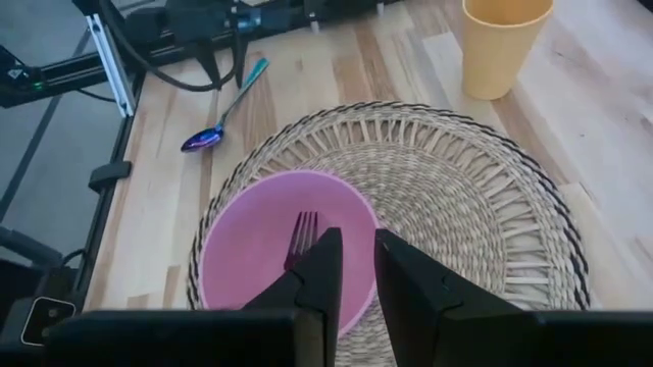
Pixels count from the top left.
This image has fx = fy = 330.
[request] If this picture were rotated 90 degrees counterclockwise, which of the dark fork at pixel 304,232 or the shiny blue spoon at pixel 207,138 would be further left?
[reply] The shiny blue spoon
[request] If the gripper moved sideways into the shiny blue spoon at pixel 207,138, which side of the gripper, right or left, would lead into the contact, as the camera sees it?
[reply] Left
